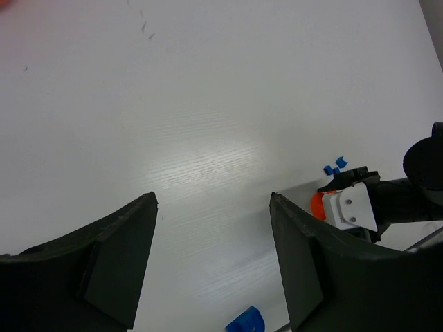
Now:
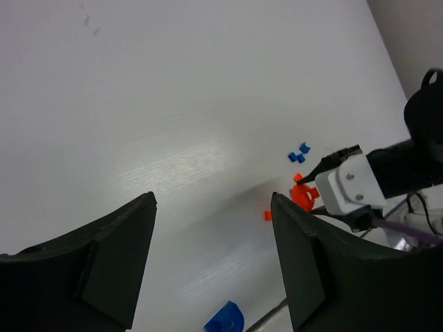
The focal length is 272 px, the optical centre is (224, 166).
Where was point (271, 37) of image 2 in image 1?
[317, 47]
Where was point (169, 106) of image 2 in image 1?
[212, 111]
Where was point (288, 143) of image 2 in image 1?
[325, 155]
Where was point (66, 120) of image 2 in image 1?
[117, 118]
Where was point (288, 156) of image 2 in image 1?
[324, 169]
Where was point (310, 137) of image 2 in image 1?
[348, 151]
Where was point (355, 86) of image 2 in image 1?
[401, 102]
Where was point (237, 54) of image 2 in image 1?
[281, 63]
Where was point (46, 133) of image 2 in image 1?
[100, 129]
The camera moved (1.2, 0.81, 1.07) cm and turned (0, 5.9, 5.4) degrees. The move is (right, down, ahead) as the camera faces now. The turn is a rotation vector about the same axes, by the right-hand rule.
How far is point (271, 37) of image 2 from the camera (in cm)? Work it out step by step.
In image 1: (317, 47)
Lens distortion: small
With the camera's turn undone = (317, 47) rotated by (0, -5.9, -5.4) degrees = (276, 43)
Parallax in y = 43 - 37 = 6 px, too small to triangulate
Depth by eye ~ 53.5 cm
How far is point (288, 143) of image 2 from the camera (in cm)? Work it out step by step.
In image 1: (325, 155)
Lens distortion: small
With the camera's turn undone = (325, 155) rotated by (0, -5.9, -5.4) degrees = (293, 147)
Parallax in x = 293 - 288 = 5 px, too small to triangulate
Depth by eye ~ 49.8 cm
